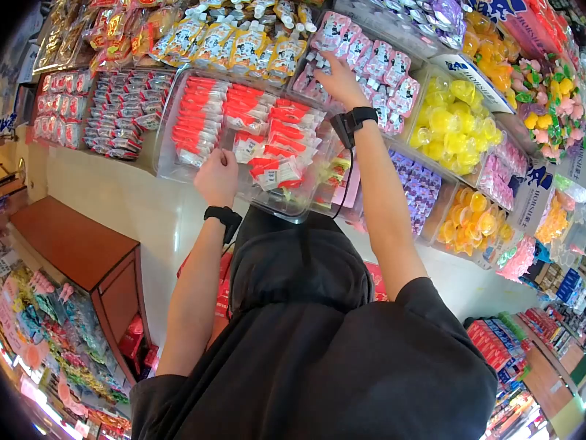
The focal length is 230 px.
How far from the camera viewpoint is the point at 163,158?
46.1 centimetres

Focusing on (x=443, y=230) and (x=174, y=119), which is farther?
(x=443, y=230)

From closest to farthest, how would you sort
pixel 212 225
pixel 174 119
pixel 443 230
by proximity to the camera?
1. pixel 212 225
2. pixel 174 119
3. pixel 443 230

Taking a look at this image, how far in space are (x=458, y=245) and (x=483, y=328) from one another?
2500mm

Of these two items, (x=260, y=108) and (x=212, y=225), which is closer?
(x=212, y=225)

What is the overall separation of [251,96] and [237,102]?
3.7cm

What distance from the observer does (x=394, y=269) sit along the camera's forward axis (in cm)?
31.3

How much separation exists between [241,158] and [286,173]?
0.397ft

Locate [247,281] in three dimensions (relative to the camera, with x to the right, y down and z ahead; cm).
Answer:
(-9.6, 13.1, 45.8)

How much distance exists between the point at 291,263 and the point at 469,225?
60.1 cm

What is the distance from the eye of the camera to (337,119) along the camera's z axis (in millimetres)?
387

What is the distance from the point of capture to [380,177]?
335 mm

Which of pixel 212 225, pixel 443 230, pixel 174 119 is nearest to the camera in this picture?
pixel 212 225

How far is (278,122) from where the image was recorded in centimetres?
46.7

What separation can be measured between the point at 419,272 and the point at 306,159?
1.127ft

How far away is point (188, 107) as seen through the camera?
432mm

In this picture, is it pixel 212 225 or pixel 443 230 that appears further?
pixel 443 230

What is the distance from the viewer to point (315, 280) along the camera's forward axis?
1.353 feet

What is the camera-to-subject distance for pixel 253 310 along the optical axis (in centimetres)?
36.9

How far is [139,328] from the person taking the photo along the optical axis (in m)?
1.574

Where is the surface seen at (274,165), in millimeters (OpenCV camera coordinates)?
(-44, -124, 505)

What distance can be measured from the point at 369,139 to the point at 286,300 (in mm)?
309

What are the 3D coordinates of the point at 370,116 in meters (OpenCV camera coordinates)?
(0.127, -0.174, 0.333)
